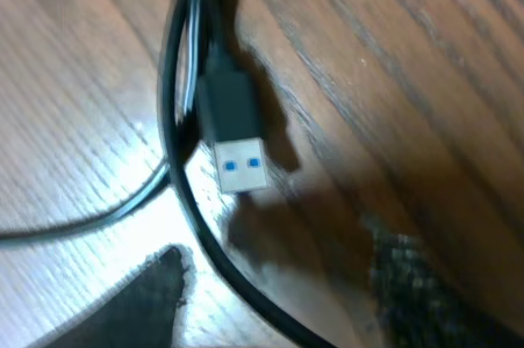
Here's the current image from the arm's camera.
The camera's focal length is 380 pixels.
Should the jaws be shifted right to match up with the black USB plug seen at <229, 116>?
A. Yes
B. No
B
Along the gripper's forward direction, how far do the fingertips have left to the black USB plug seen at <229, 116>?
1.6 cm
